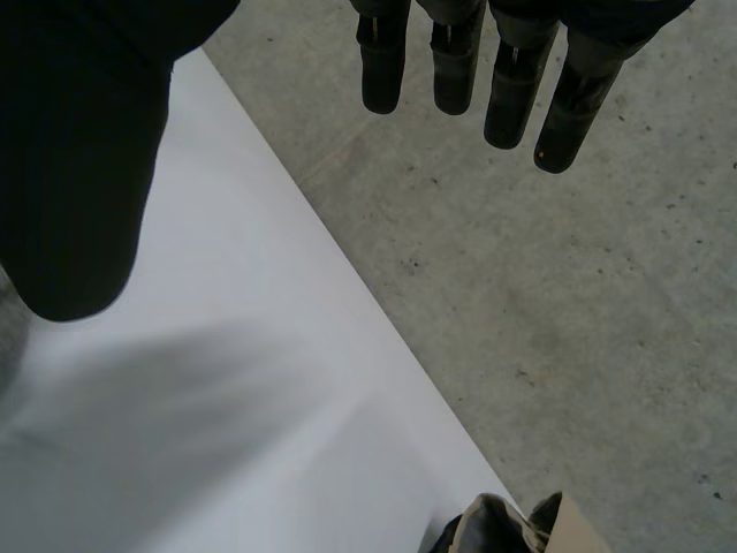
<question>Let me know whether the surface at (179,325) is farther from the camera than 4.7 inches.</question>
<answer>Yep</answer>
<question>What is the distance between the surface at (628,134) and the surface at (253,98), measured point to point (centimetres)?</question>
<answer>53.8</answer>
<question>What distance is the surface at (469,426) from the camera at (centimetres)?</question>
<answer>62.2</answer>
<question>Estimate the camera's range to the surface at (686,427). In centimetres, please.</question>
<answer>53.6</answer>
